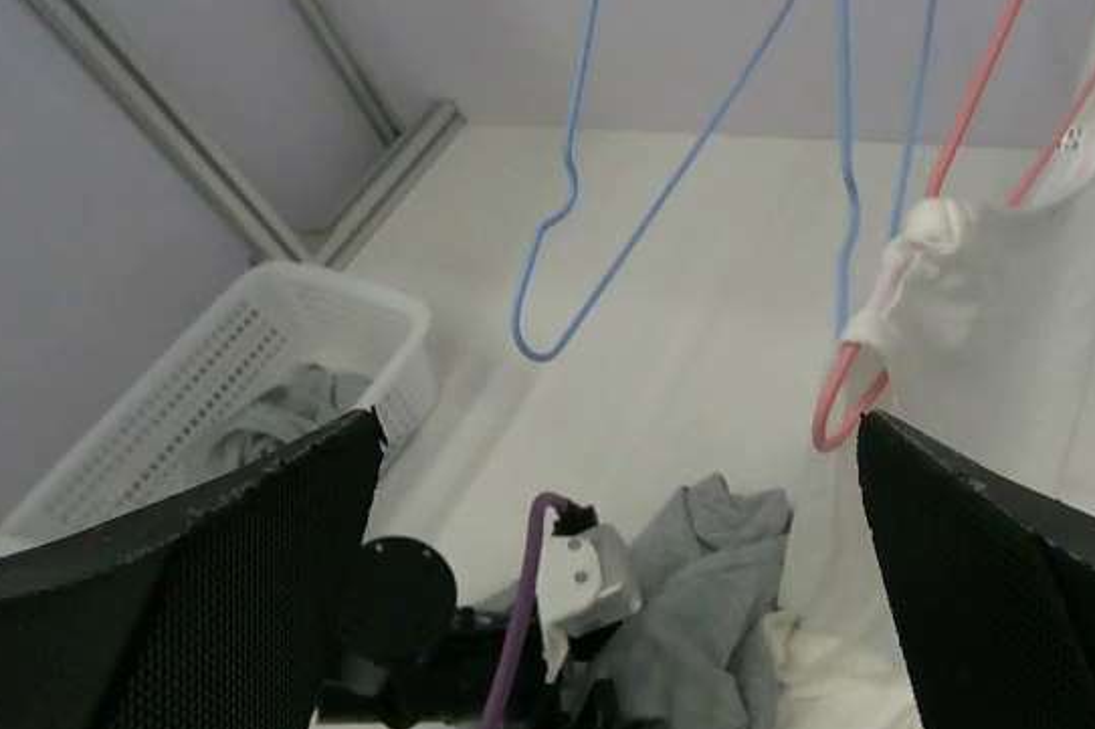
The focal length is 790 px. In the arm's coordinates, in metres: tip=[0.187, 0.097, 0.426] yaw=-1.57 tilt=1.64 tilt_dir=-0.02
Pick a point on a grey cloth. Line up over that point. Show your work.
Grey cloth: at (687, 665)
Going straight down, the gripper lands: below the image
Error right in the image ≈ -0.057 m
Error up in the image ≈ 0.075 m
Image right, in the arm's axes = (cos(yaw), sin(yaw)) = (cos(-1.57), sin(-1.57)) = (0.001, -1.000)
Image up, in the arm's axes = (-sin(yaw), cos(yaw)) = (1.000, 0.001)
Move = error right × image right + error up × image up = -0.057 × (0.001, -1.000) + 0.075 × (1.000, 0.001) = (0.075, 0.057) m
Goal = tip + move = (0.187, 0.097) + (0.075, 0.057) = (0.262, 0.154) m
Length of the move = √(0.075² + 0.057²) = 0.094 m
Lined up already (within 0.02 m)? 0.094 ≥ 0.02, so no
